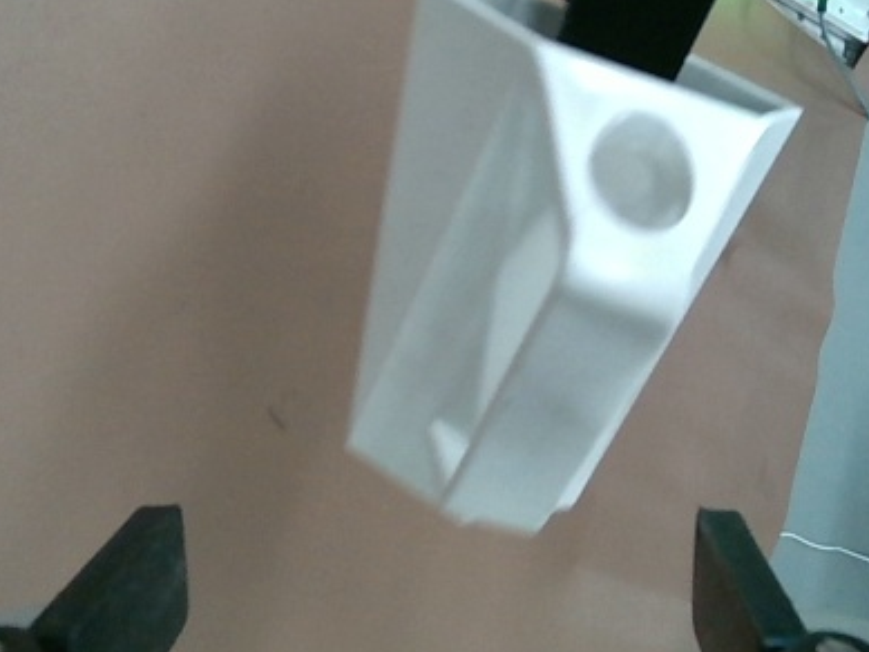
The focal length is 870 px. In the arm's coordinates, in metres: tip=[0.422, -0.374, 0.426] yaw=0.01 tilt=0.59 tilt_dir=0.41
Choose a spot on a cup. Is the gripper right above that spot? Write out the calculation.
Cup: at (532, 318)
Where the gripper would land: (114, 419)
Error right in the image ≈ 0.047 m
Error up in the image ≈ 0.048 m
Image right, in the arm's axes = (cos(yaw), sin(yaw)) = (cos(0.01), sin(0.01)) = (1.000, 0.010)
Image up, in the arm's axes = (-sin(yaw), cos(yaw)) = (-0.010, 1.000)
Move = error right × image right + error up × image up = 0.047 × (1.000, 0.010) + 0.048 × (-0.010, 1.000) = (0.047, 0.048) m
New position = tip + move = (0.422, -0.374) + (0.047, 0.048) = (0.469, -0.326) m
Distance to move = √(0.047² + 0.048²) = 0.067 m
Lined up (within 0.02 m)? 0.067 ≥ 0.02, so no
